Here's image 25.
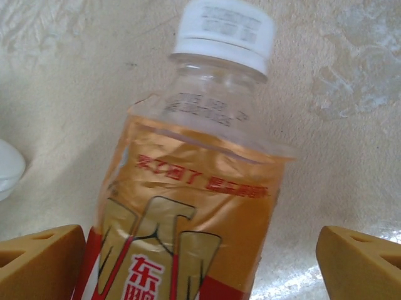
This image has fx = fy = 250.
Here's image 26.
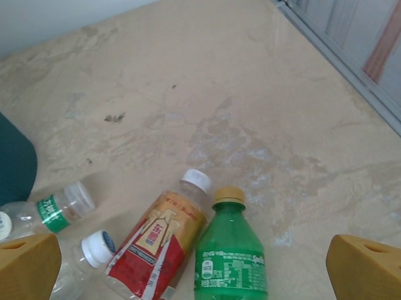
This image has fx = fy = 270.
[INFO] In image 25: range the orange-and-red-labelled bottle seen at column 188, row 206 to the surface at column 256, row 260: 0.027 m
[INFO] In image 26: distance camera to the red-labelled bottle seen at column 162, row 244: 0.231 m
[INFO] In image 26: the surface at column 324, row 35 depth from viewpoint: 0.481 m
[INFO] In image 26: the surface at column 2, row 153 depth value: 0.304 m
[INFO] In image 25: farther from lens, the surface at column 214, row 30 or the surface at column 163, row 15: The surface at column 163, row 15
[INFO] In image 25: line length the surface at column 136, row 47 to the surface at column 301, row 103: 0.080 m
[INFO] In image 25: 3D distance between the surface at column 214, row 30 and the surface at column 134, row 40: 0.067 m
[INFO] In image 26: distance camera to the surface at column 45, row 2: 0.491 m
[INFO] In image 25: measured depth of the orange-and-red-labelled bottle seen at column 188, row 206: 0.058 m
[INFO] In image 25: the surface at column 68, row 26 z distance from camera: 0.127 m
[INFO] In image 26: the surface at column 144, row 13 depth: 0.525 m
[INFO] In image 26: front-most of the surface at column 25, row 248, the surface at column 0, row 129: The surface at column 25, row 248
